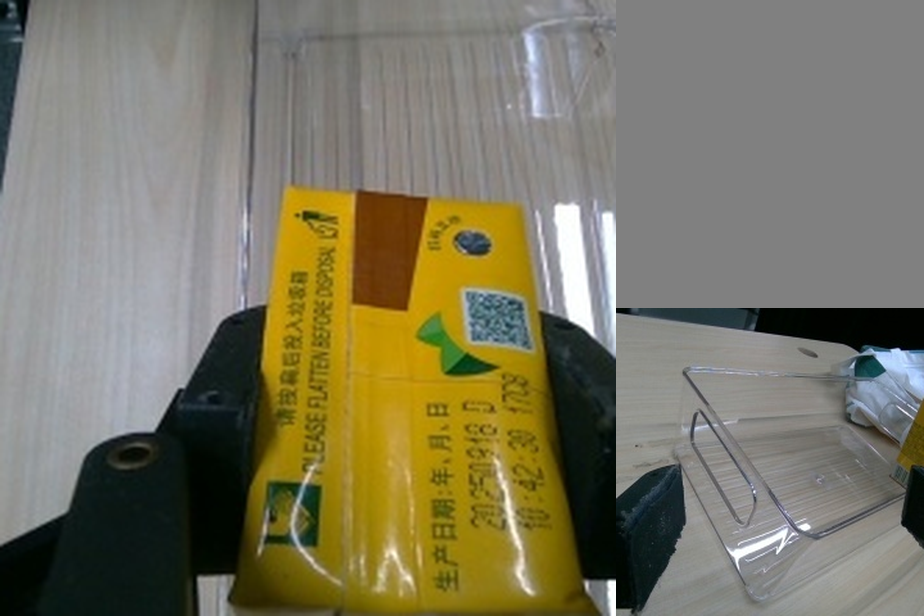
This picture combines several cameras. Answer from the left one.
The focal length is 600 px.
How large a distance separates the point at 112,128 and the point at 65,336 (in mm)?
95

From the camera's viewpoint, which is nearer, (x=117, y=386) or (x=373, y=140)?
(x=117, y=386)

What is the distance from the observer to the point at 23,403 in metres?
0.227

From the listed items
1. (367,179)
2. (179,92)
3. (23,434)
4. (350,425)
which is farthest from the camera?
(179,92)

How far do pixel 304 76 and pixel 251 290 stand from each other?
0.338 feet

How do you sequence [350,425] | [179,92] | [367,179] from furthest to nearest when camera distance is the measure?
[179,92] → [367,179] → [350,425]

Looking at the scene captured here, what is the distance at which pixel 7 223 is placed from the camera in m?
0.254

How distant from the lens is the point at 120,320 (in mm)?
236

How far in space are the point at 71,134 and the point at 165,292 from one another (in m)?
0.089

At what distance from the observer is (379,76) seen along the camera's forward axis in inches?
10.40

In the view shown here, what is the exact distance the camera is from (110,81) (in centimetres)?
27.5

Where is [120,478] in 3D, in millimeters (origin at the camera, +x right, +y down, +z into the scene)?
(-19, 17, 62)

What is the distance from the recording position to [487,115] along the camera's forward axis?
0.253m

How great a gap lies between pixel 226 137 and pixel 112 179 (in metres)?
0.051

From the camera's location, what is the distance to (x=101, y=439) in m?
0.220

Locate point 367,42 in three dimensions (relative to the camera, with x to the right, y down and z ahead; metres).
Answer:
(0.027, -0.120, 0.271)

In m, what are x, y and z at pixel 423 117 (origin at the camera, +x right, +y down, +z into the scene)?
(0.049, -0.081, 0.255)

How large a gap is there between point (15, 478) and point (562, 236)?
0.223 meters

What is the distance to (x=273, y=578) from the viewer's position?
68mm

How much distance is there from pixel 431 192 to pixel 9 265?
173 millimetres

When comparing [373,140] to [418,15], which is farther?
[418,15]

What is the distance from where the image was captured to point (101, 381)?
0.228m

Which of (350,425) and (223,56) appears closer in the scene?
(350,425)
